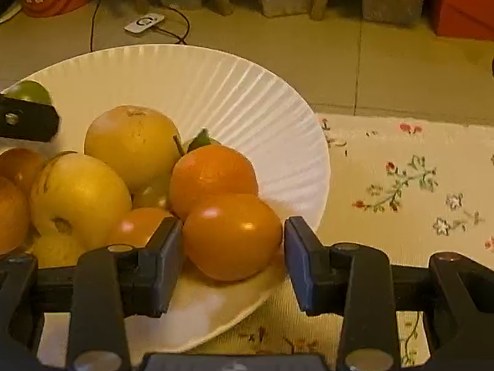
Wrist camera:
[request] The location of the orange fruit at pixel <231, 235>: how do I move the plate at pixel <248, 109> there, using the camera's left/right, up/down and forward/back?
[reply] Left: 9 mm / down: 46 mm / back: 95 mm.
[request] Is the orange fruit at pixel <231, 235> wider than what fits between fingers that open to 20 mm?
[reply] Yep.
